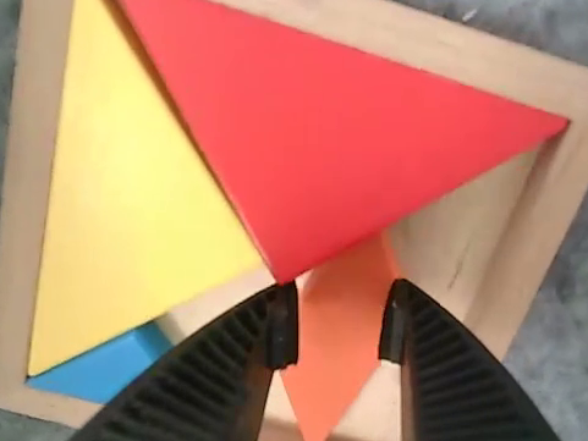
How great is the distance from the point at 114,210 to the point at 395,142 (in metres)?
0.063

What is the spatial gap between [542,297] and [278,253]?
67mm

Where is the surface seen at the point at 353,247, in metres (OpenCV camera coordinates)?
(0.014, 0.006, 0.129)

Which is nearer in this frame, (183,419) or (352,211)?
(183,419)

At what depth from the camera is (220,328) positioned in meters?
0.108

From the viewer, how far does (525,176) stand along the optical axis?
0.122m

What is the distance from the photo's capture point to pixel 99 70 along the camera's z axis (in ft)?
0.374

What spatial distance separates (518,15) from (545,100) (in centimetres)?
1.9

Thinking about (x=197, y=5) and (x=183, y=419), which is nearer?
(x=183, y=419)

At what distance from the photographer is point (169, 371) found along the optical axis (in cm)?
9.7

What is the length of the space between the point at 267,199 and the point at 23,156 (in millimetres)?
52

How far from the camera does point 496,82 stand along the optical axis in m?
0.110

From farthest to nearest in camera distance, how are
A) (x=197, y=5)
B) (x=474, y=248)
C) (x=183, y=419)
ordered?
(x=474, y=248) → (x=197, y=5) → (x=183, y=419)

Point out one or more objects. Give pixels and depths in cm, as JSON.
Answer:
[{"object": "yellow triangle", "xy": [127, 221], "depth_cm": 12.6}, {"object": "red triangle", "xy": [324, 148], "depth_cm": 11.5}, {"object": "wooden tray", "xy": [334, 10], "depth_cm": 10.9}]

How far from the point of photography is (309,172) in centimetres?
11.6

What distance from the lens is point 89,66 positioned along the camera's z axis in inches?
4.49

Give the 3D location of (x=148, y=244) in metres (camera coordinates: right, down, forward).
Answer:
(-0.033, 0.005, 0.127)

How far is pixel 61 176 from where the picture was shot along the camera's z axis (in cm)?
12.3
